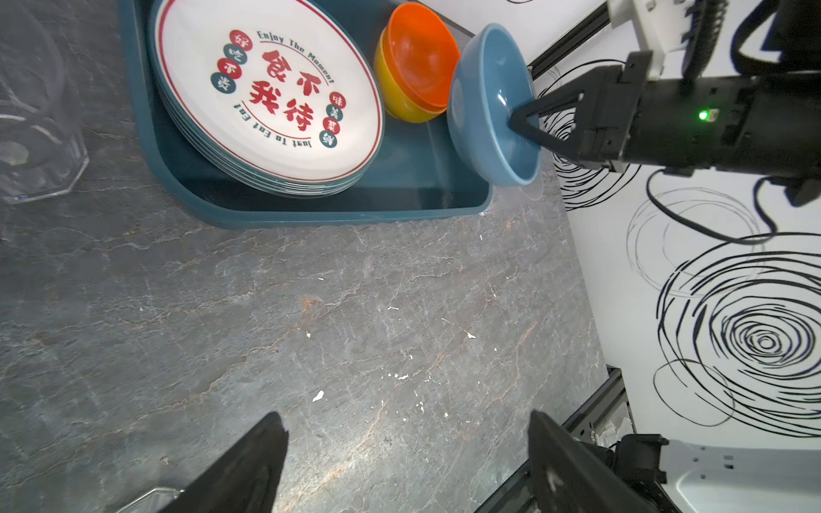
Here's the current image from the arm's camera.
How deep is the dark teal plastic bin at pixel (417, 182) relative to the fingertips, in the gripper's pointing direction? The remaining forward travel before the fingers are even with the dark teal plastic bin is 33.8 centimetres.
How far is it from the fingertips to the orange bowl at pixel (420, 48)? From the end effector fingertips to the orange bowl at pixel (420, 48) it is 39.9 centimetres.
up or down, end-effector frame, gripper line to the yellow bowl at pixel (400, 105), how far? In the wrist view, the vertical jog that puts the tool tip in line with the yellow bowl at pixel (400, 105) is 9.0 centimetres up.
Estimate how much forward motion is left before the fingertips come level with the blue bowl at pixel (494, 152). Counting only the direction the gripper points, the blue bowl at pixel (494, 152) is ahead of the jaw tips by 16.0 centimetres.
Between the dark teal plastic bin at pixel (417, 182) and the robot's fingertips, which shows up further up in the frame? In the frame, the dark teal plastic bin at pixel (417, 182) appears further up.
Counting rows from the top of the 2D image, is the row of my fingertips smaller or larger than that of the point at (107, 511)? The row number is smaller for the fingertips.
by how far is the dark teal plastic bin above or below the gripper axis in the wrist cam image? The up/down offset of the dark teal plastic bin from the tool axis, in the end effector's frame, is 0.1 centimetres up.
